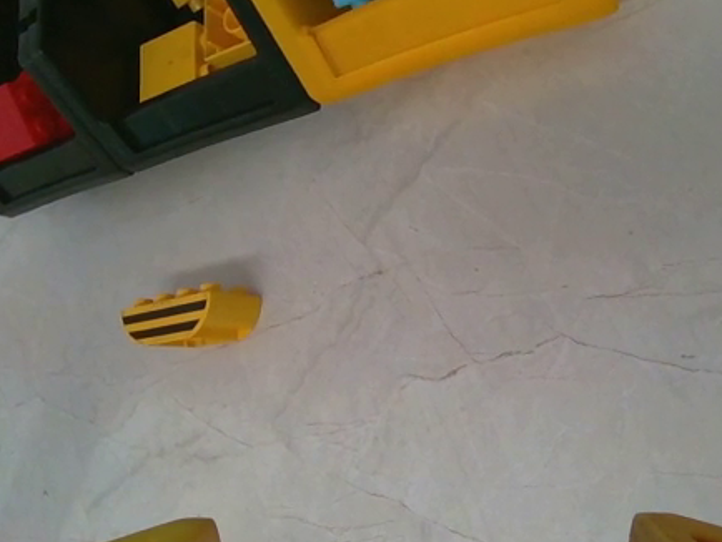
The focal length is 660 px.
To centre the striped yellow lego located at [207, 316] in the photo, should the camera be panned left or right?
left

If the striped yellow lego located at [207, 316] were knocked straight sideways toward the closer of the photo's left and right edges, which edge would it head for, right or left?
left

